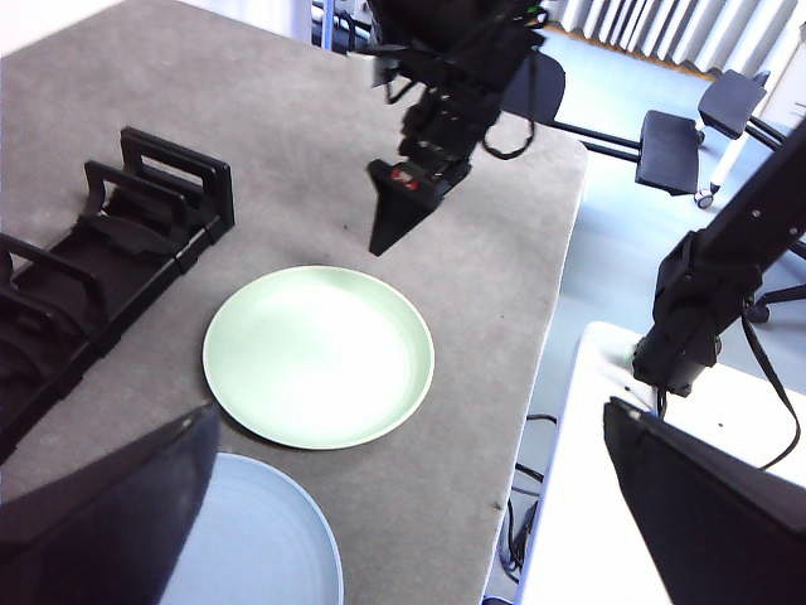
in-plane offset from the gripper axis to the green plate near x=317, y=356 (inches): 3.4 to the left and 6.2 down
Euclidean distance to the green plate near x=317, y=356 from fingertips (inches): 15.9
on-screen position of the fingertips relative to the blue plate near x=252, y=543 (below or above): above
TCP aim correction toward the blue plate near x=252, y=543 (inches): 4.5 to the left and 9.1 down
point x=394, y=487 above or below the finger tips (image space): below
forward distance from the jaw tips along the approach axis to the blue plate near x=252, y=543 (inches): 8.1
